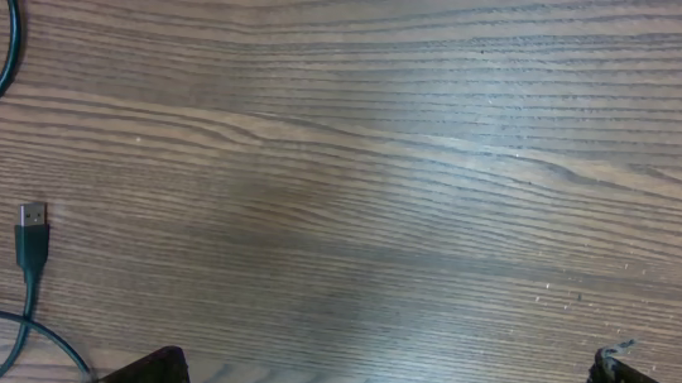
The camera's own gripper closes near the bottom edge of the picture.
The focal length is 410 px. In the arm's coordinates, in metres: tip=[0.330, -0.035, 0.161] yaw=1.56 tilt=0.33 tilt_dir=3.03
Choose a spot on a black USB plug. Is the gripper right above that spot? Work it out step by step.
Black USB plug: at (32, 237)
Where the gripper would land: (382, 248)
Offset right in the image ~ -0.212 m
Offset up in the image ~ 0.006 m
Image right, in the arm's axes = (cos(yaw), sin(yaw)) = (cos(1.56), sin(1.56)) = (0.011, 1.000)
Image up, in the arm's axes = (-sin(yaw), cos(yaw)) = (-1.000, 0.011)
Move = offset right * image right + offset up * image up = -0.212 * (0.011, 1.000) + 0.006 * (-1.000, 0.011) = (-0.008, -0.212) m
Goal = tip + move = (0.330, -0.035) + (-0.008, -0.212) = (0.322, -0.247) m
Distance to move = sqrt((-0.008)**2 + (-0.212)**2) = 0.212 m
Lined up (within 0.02 m)? 0.212 >= 0.02, so no
